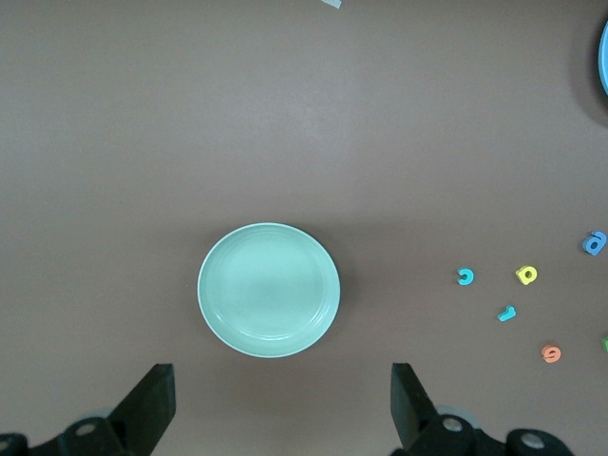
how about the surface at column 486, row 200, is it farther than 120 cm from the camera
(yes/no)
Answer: No.
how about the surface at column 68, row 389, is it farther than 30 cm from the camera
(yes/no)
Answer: Yes.
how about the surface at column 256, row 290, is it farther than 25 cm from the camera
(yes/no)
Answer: Yes.
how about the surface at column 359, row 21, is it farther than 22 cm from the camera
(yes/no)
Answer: Yes.
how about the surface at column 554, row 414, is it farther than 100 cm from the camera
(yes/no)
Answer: No.
